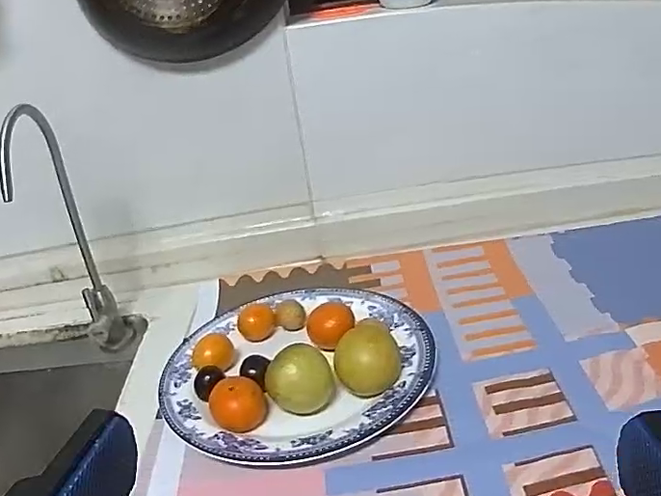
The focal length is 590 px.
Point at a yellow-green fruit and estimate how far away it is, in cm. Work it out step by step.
Pixel: (364, 356)
Edge pixels: (368, 326), (368, 397)
Size in pixels = 397 - 326 = 71 px
Physical size ≈ 4.9 cm
Depth = focal length × physical size / size in pixels = 590 × 4.9 / 71 = 40.7 cm
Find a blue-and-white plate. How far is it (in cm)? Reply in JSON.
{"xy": [289, 438], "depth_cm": 38.3}
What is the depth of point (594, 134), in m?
0.616
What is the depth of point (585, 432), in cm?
35.8
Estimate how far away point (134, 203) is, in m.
0.595
